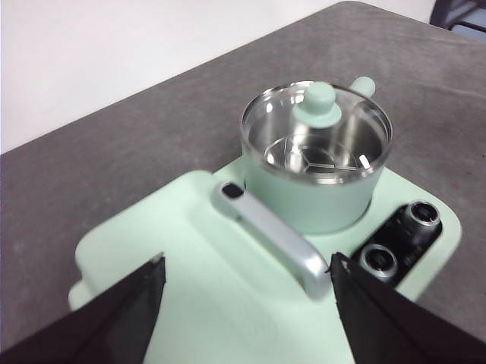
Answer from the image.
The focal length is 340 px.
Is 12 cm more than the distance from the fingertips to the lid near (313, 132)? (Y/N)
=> N
